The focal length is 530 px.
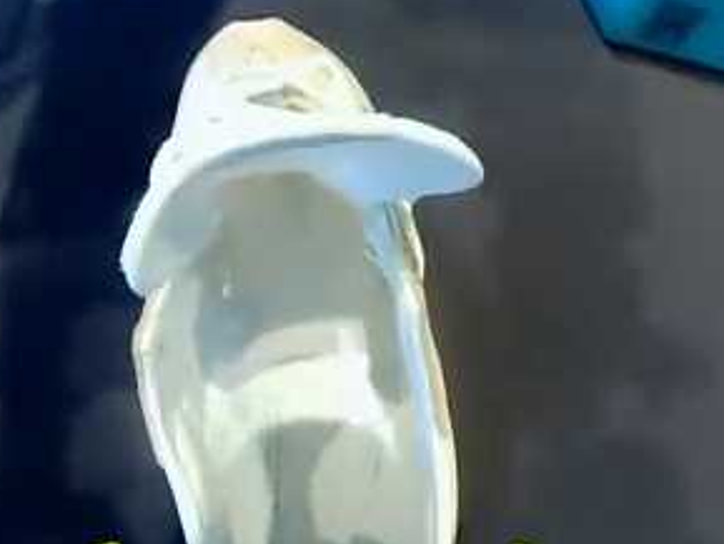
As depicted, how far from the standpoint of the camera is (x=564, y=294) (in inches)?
10.29

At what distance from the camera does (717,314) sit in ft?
0.880

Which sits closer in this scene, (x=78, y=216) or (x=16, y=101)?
(x=78, y=216)

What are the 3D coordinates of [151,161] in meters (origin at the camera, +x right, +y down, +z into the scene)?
(-0.111, -0.063, 0.266)

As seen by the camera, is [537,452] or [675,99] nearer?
[537,452]

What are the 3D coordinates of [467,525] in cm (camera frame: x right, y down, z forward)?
(5.1, 11.6, 22.3)

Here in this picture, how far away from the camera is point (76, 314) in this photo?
0.238 meters

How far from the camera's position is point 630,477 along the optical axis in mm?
235

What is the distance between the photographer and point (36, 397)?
0.732 feet

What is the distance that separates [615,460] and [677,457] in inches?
1.74

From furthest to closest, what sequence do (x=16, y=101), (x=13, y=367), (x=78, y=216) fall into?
(x=16, y=101), (x=78, y=216), (x=13, y=367)

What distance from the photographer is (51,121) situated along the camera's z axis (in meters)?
0.271

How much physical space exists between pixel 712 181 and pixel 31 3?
1.623ft

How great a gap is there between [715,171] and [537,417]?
22.2 centimetres

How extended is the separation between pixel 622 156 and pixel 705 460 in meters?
0.184

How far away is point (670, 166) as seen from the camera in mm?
296

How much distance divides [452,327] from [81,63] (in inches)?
10.83

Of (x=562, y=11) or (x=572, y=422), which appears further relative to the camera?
(x=562, y=11)

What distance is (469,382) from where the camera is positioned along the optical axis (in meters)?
0.243

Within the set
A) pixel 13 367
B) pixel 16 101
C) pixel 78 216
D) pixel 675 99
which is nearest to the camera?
pixel 13 367

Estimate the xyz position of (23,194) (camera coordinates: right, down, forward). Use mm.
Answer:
(-190, -52, 256)

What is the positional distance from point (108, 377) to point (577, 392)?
0.761 feet

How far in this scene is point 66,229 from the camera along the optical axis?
0.251 meters
